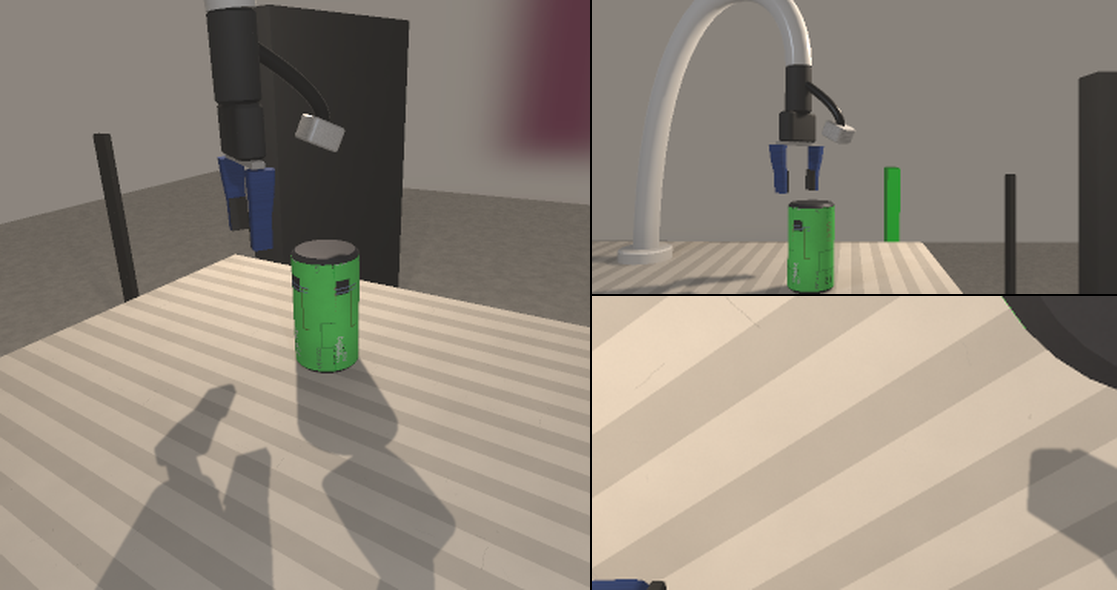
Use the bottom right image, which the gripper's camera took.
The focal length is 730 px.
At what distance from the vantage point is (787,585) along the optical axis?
0.267m

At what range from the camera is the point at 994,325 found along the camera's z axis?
0.218 m

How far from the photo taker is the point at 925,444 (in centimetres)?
23.8

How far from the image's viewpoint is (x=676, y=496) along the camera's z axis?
0.822 feet

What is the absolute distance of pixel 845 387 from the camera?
22.9cm

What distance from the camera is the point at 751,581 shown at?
26.6cm

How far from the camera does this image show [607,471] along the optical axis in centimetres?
24.7
